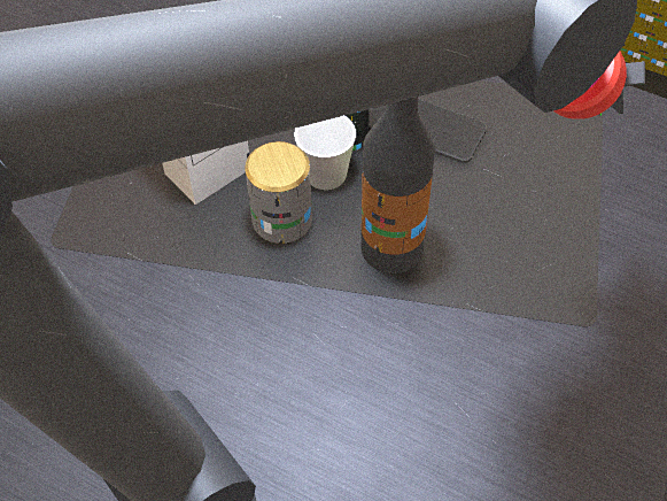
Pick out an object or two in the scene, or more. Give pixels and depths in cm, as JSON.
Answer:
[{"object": "cup", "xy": [327, 143], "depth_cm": 121.5}, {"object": "can", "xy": [279, 192], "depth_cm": 107.6}, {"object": "bottle", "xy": [396, 189], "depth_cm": 100.4}]

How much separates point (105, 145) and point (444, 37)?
0.238 m

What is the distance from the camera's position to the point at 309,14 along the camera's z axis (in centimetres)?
53.2

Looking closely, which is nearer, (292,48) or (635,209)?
(292,48)

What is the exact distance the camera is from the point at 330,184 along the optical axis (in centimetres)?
119.8

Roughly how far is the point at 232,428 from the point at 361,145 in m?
0.413

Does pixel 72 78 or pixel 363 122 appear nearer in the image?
pixel 72 78

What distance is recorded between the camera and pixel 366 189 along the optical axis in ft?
3.401

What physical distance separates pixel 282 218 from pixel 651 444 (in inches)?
18.72

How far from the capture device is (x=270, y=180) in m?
1.079

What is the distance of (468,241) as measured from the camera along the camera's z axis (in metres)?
1.163

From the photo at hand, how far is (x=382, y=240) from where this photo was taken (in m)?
1.087

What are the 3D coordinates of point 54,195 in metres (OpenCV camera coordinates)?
(-0.352, -0.069, 1.210)

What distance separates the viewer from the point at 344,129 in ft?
3.885

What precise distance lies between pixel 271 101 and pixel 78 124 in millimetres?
115

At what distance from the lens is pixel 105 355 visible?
1.981ft

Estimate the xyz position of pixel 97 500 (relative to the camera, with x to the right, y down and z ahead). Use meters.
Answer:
(-0.243, 0.257, 0.987)

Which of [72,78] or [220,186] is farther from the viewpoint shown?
[220,186]
